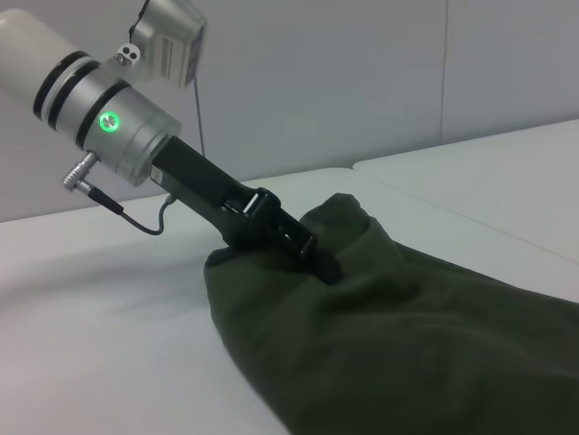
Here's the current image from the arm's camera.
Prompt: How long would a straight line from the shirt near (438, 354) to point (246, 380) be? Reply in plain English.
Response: In the real scene, the shirt near (438, 354) and point (246, 380) are separated by 12.2 centimeters, point to point.

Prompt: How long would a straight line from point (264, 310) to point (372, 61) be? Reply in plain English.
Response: In the real scene, point (264, 310) and point (372, 61) are separated by 52.1 centimeters, point to point.

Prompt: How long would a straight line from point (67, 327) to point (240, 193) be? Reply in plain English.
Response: In the real scene, point (67, 327) and point (240, 193) are separated by 16.7 centimeters, point to point.

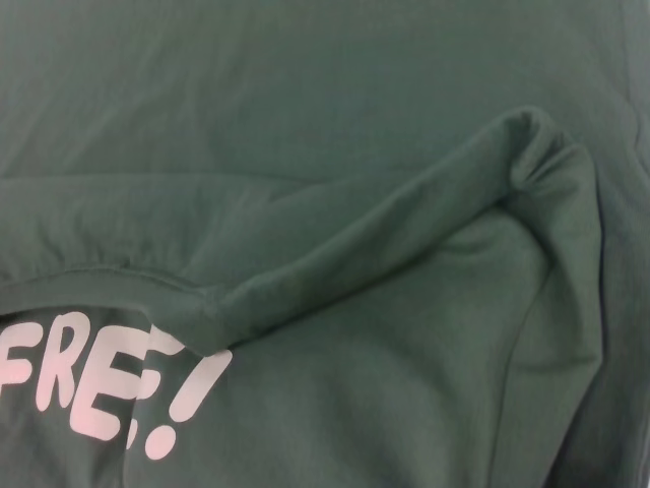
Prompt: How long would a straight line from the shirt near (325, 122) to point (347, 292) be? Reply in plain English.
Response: In the real scene, the shirt near (325, 122) and point (347, 292) are separated by 9.3 centimeters, point to point.

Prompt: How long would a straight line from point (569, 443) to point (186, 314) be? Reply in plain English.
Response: In the real scene, point (569, 443) and point (186, 314) are separated by 15.3 centimeters, point to point.

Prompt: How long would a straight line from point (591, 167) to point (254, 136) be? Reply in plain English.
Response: In the real scene, point (591, 167) and point (254, 136) are separated by 16.3 centimeters, point to point.

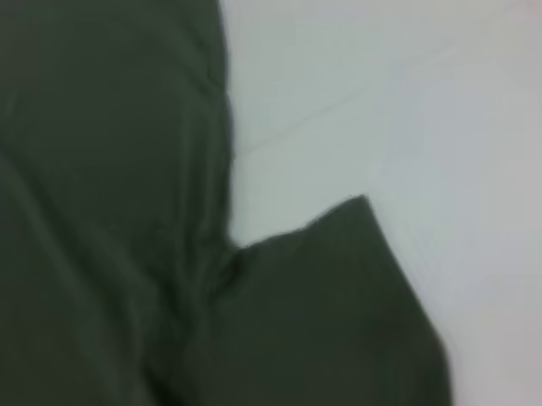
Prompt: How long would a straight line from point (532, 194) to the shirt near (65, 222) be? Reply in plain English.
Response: In the real scene, point (532, 194) and the shirt near (65, 222) are separated by 31.6 centimeters, point to point.

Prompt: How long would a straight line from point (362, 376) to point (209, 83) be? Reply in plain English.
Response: In the real scene, point (362, 376) and point (209, 83) are separated by 23.5 centimeters, point to point.

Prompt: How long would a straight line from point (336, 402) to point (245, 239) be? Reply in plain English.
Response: In the real scene, point (336, 402) and point (245, 239) are separated by 11.4 centimeters, point to point.

